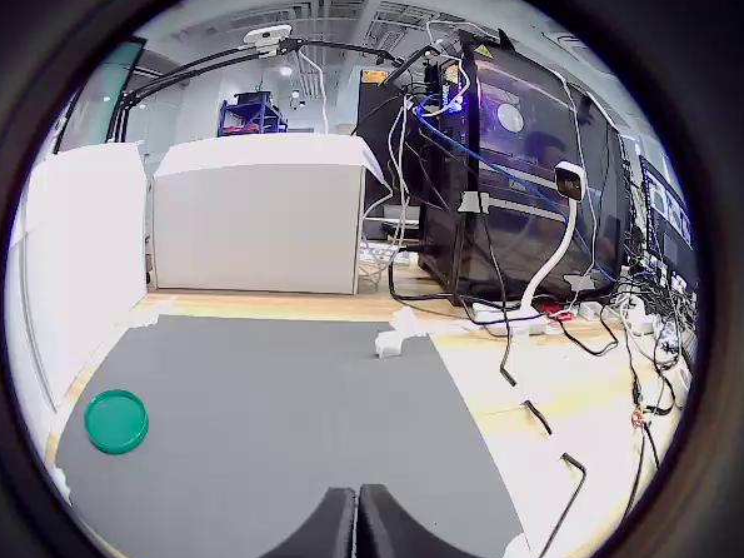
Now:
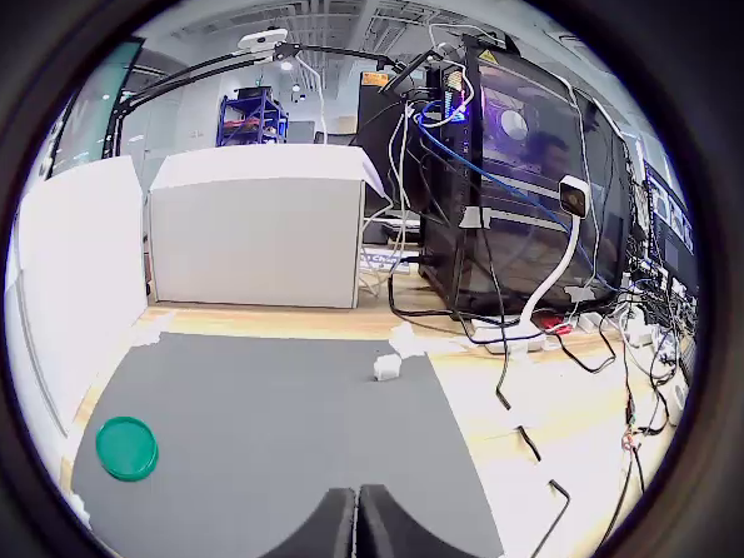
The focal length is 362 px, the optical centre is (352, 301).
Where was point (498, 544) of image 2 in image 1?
[515, 520]
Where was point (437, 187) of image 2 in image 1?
[436, 176]
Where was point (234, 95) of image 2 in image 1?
[234, 100]
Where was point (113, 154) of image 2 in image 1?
[118, 140]
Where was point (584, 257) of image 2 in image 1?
[583, 245]
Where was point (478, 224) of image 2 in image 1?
[477, 209]
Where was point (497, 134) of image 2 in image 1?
[493, 127]
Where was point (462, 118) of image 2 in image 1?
[459, 108]
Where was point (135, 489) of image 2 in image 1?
[120, 462]
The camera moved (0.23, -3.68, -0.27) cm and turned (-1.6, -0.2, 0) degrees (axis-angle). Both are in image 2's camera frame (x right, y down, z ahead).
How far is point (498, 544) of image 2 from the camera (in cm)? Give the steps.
In image 1: (515, 520)
Lens distortion: too large to triangulate
Depth by eye ~ 16.2 cm
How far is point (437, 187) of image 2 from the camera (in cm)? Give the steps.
In image 1: (436, 176)
Lens distortion: too large to triangulate
Depth by eye ~ 54.2 cm
